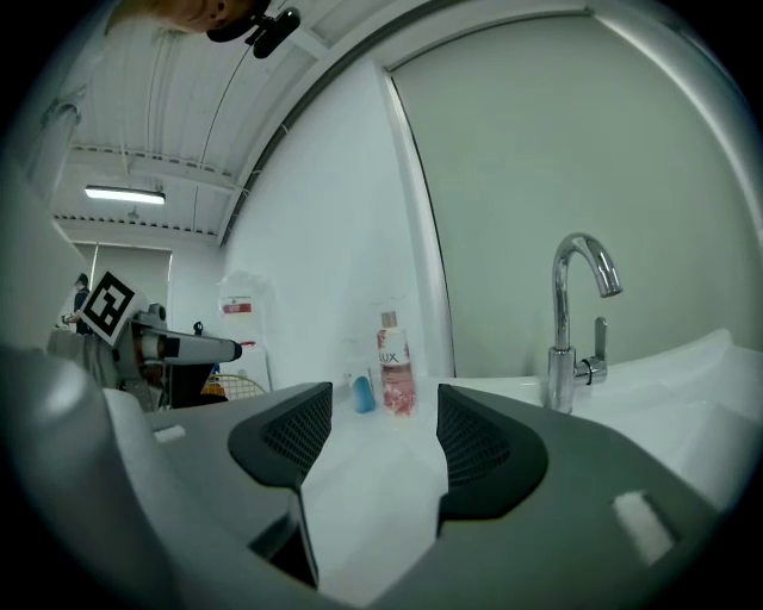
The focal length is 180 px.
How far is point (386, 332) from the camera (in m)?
0.352
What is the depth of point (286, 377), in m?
0.823
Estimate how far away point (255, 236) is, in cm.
127.0
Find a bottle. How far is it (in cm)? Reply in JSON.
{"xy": [394, 371], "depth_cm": 33.6}
